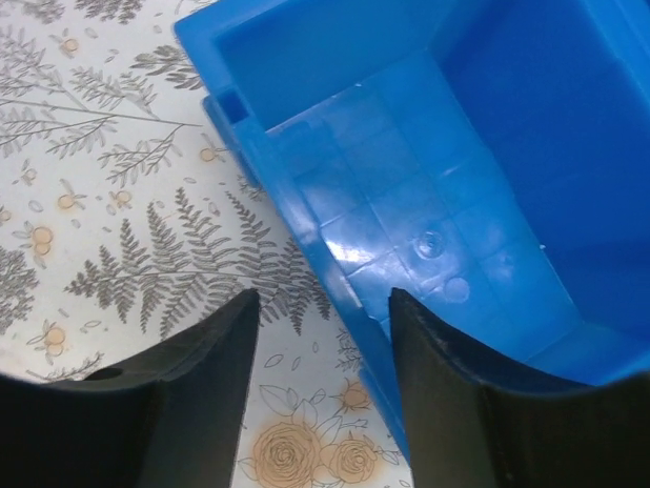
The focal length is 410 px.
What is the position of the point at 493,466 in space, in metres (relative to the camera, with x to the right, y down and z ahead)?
(0.025, 0.033, 0.061)

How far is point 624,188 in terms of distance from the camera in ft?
0.606

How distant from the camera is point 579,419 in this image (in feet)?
0.142

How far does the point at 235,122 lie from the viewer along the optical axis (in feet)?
0.477

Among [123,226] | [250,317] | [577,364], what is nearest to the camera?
[250,317]

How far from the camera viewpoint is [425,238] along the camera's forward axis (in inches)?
10.16

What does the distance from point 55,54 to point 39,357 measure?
0.598ft

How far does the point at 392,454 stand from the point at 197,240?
0.177 metres

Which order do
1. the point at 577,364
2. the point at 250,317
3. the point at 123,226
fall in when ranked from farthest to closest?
the point at 123,226, the point at 577,364, the point at 250,317

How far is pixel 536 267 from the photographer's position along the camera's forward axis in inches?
10.29

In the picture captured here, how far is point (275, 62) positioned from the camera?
0.600 ft

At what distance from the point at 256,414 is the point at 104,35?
0.819ft

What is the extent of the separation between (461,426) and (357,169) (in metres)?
0.202

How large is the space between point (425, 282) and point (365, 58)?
136 mm

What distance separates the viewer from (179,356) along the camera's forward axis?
0.280ft

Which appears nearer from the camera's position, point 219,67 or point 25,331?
point 219,67

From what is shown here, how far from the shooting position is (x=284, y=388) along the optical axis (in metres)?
0.248

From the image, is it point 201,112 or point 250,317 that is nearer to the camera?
point 250,317

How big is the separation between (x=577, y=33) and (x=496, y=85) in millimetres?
59

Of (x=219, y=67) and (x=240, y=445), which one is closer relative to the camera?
(x=219, y=67)

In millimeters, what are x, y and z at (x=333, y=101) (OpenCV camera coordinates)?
(6, -89, 258)

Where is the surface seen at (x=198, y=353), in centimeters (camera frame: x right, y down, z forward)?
(-2.7, 2.3, 8.7)

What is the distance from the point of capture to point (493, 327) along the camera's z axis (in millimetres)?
258
